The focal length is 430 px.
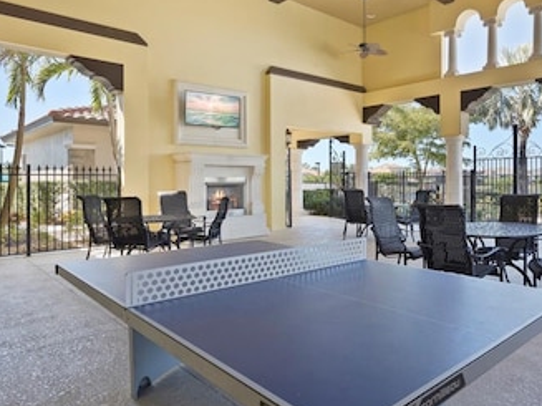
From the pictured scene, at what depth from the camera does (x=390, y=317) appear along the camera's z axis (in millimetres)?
1513

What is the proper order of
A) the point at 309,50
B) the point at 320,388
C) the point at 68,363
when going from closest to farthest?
the point at 320,388 → the point at 68,363 → the point at 309,50

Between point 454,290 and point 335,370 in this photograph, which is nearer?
point 335,370

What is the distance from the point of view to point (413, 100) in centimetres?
987

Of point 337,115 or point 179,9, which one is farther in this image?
point 337,115

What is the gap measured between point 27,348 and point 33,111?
9031 millimetres

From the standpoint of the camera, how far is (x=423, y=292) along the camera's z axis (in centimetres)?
180

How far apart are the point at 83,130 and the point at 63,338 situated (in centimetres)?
1179

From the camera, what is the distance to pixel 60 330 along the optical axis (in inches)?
154

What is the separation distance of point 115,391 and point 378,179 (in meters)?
11.6

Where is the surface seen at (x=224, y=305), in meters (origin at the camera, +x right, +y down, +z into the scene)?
(-0.16, 0.40, 1.81)

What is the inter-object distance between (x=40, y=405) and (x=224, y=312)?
1.55m

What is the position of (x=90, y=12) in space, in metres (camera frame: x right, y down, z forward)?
(-2.87, -3.22, 7.90)

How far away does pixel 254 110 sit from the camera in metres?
9.74

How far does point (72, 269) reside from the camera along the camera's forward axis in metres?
2.66

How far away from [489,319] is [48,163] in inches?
676

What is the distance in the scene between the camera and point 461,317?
1435 millimetres

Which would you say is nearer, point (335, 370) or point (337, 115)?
point (335, 370)

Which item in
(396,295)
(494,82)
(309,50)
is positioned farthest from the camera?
(309,50)

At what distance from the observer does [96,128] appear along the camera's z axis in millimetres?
14395

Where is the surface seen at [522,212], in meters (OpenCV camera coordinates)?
(3.20, 0.13, 4.87)

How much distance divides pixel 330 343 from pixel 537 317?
29.1 inches

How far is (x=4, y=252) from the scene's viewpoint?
8140mm
